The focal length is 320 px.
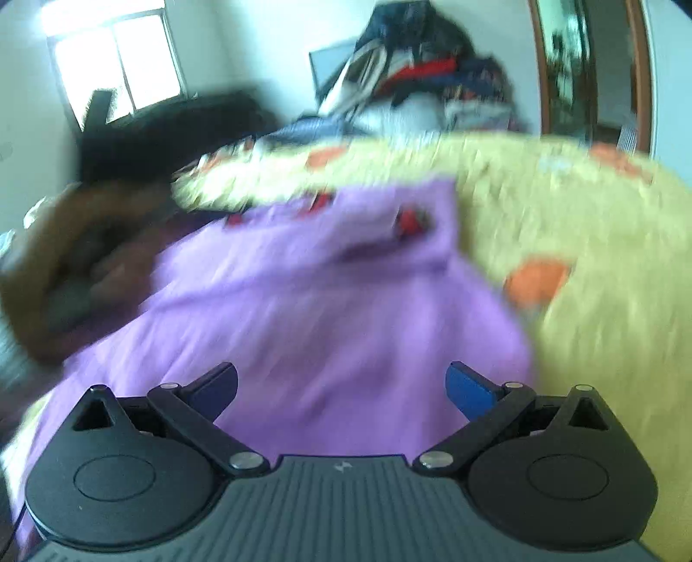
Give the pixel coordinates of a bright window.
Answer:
(117,74)

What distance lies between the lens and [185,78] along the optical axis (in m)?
2.12

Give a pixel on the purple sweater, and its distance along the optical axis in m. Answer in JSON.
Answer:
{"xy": [346, 311], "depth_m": 0.249}

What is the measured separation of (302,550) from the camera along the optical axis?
0.04 meters

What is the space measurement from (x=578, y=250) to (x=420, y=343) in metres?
0.18

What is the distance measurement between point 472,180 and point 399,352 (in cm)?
30.5

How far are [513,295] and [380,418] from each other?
0.456 feet

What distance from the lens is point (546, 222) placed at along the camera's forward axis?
0.946 ft

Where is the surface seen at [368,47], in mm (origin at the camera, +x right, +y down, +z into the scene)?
(145, -1424, 1490)

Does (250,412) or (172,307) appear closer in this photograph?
(250,412)

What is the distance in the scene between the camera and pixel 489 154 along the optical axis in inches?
18.39

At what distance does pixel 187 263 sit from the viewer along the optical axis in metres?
0.37

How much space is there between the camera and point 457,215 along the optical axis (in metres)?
0.31

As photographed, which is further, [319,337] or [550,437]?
[319,337]

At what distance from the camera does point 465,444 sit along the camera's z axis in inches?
2.39

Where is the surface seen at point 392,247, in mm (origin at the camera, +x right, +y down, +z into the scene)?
(45, -41, 298)

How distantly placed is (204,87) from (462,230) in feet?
9.85

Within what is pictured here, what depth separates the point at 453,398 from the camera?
0.12 meters

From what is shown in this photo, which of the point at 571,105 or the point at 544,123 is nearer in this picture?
the point at 544,123
